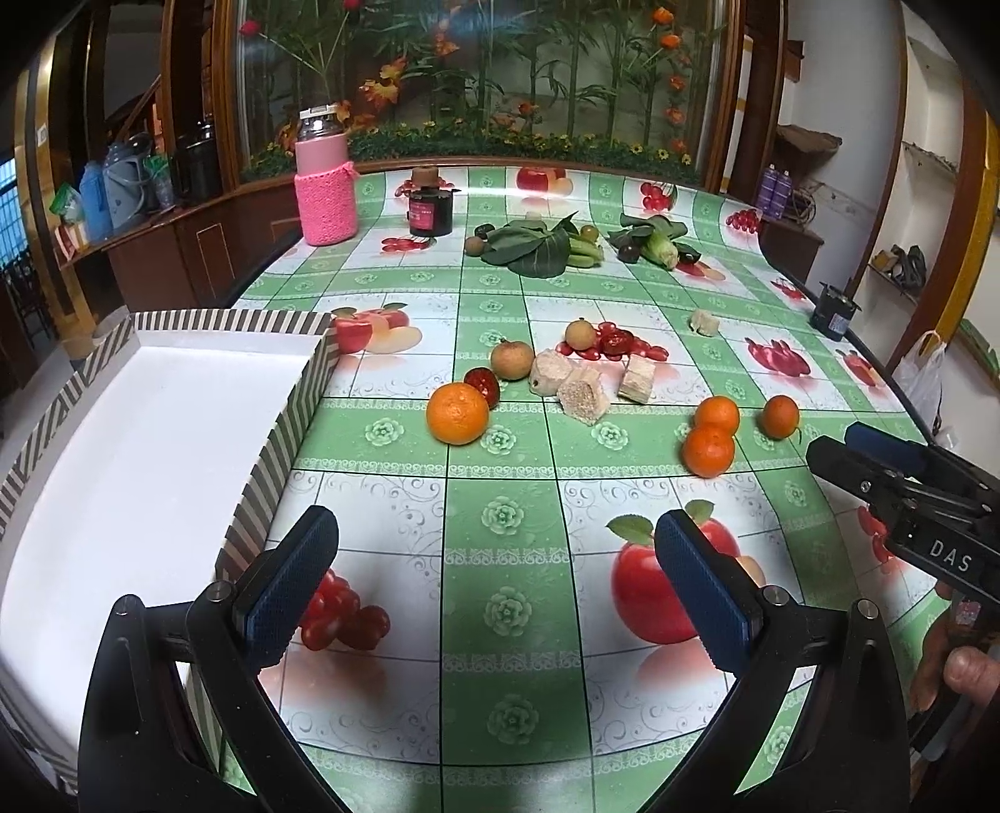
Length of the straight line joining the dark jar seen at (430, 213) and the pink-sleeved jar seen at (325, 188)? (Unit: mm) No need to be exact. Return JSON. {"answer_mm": 137}
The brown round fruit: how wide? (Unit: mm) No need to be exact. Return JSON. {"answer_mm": 28}
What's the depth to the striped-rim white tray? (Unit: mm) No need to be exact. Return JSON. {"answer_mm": 196}
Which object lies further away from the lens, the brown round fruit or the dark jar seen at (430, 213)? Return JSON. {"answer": "dark jar"}
